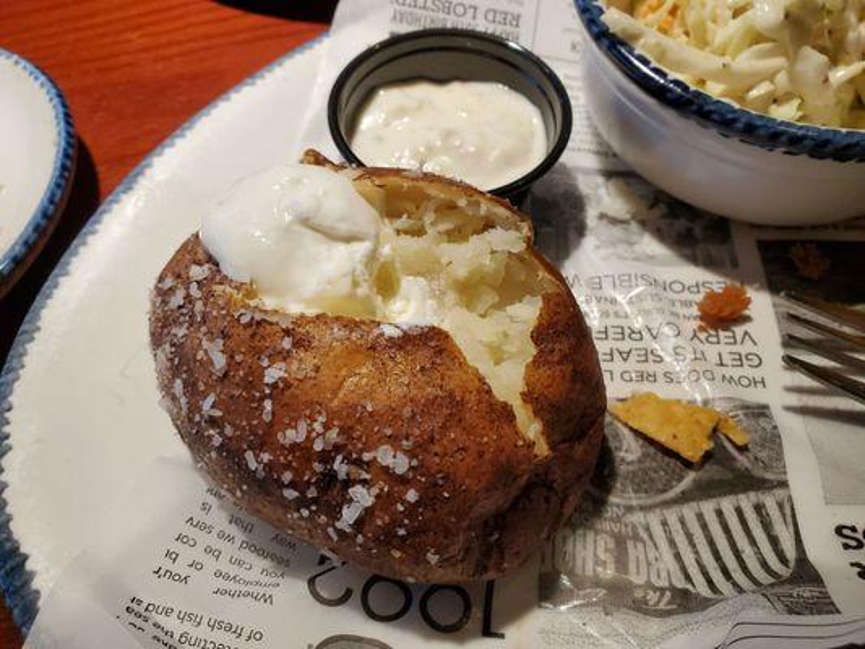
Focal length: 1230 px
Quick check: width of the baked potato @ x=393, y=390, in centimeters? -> About 8.9 cm.
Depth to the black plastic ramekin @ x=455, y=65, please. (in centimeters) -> About 38.0 cm.
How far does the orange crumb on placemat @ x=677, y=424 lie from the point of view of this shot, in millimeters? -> About 318 mm.
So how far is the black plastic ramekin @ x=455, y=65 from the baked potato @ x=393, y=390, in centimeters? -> About 14.8 cm.
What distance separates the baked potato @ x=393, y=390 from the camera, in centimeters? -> About 26.7 cm.
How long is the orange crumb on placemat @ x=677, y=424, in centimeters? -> About 3.6 cm.
